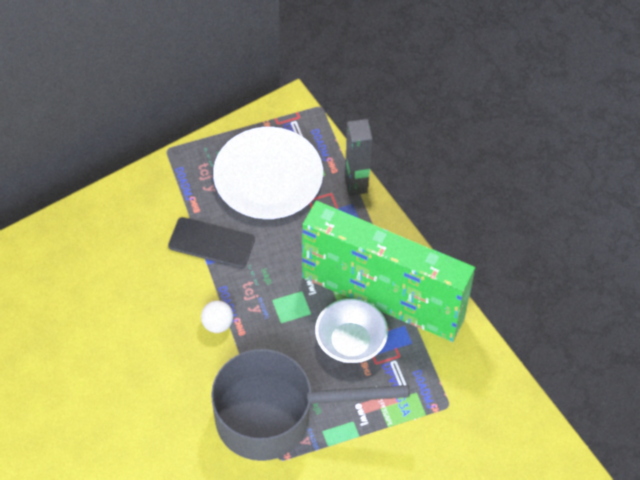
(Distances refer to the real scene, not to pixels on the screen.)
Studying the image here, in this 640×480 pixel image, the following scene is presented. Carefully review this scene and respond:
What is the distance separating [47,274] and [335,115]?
3.918 feet

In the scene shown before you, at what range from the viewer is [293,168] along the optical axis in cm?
311.9

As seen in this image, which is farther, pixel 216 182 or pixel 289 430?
pixel 216 182

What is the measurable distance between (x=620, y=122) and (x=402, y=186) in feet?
1.877

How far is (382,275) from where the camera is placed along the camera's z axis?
285.7 cm

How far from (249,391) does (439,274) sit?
39.8 centimetres

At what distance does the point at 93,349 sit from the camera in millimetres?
2921

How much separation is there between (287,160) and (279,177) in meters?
0.042

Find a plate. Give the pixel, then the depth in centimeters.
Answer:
[268,172], 311.4 centimeters

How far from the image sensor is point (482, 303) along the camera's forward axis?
12.257 feet

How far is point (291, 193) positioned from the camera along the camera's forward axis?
3090 millimetres

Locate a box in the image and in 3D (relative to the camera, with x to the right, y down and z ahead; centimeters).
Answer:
(386, 271), at (11.6, 5.5, 283.9)

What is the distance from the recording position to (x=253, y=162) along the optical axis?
10.253 feet

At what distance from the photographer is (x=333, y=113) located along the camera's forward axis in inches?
157.56

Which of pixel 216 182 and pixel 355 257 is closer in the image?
pixel 355 257

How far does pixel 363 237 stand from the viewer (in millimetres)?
2826

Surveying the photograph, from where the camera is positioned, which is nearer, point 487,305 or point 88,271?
point 88,271

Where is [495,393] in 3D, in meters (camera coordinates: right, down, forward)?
(0.310, 0.271, 2.888)

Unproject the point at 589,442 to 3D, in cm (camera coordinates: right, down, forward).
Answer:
(58.8, 44.1, 356.3)
